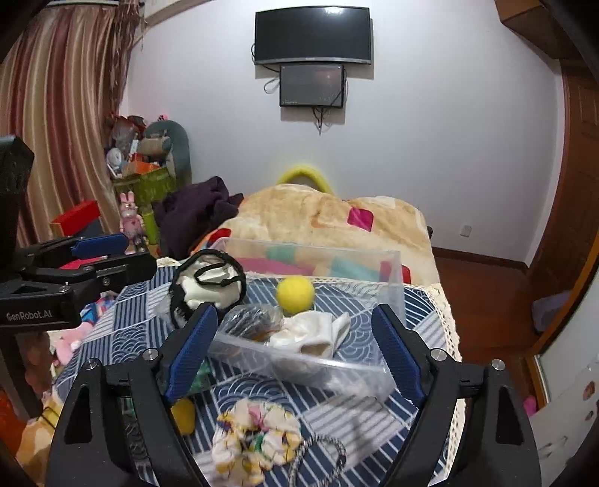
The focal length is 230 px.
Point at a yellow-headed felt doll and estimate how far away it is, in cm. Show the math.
Location: (295, 293)
Edges: (276, 300), (314, 288)
Size in pixels = √((314 - 276)² + (300 - 288)²) = 40 px
Actual size ≈ 4.9 cm
Depth = focal length · actual size / size in pixels = 230 · 4.9 / 40 = 28.2 cm
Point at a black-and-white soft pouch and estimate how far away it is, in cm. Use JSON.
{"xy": [210, 284], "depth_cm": 25.5}
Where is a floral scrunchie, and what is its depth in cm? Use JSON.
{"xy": [254, 434], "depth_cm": 16.3}
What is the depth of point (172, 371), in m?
0.065
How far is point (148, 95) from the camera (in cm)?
136.3
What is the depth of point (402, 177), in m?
1.347
